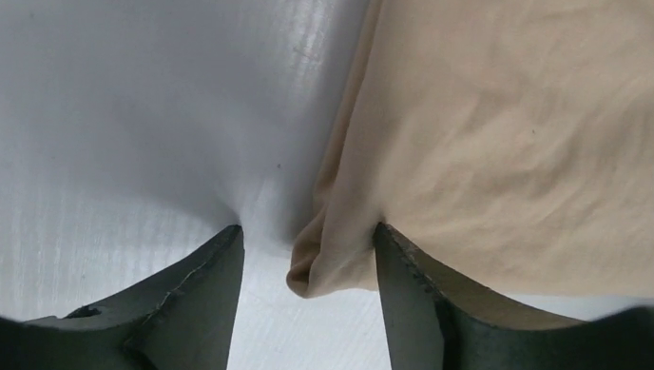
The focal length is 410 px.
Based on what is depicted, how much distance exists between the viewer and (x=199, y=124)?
0.425 feet

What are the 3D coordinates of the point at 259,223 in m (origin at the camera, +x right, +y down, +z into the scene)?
(-0.026, 0.015, 0.159)

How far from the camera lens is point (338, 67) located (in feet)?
0.443

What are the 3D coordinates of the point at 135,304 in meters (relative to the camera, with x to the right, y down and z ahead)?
(-0.036, 0.022, 0.076)

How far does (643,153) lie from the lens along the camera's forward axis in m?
0.172

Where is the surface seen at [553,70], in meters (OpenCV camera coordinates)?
(0.079, -0.040, 0.145)

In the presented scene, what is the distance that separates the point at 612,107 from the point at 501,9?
0.068 metres

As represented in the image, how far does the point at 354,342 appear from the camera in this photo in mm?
218

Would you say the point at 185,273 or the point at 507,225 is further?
the point at 507,225

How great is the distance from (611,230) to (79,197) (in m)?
0.217

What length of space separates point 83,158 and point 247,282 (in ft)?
0.264

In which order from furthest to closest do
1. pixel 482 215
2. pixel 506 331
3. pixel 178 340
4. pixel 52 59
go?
pixel 482 215 > pixel 52 59 > pixel 178 340 > pixel 506 331

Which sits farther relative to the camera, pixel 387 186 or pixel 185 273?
pixel 387 186

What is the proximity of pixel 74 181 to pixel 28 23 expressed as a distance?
0.048 meters

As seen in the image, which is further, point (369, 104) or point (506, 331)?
point (369, 104)

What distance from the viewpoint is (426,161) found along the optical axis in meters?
0.143

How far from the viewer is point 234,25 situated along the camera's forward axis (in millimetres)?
118

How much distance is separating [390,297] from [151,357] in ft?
0.234

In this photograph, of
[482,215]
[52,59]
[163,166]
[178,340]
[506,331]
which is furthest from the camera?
[482,215]

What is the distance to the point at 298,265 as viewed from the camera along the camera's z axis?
15.2 centimetres

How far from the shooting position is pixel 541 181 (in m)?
0.165

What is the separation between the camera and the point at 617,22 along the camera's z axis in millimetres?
141

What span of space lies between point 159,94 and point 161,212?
43mm
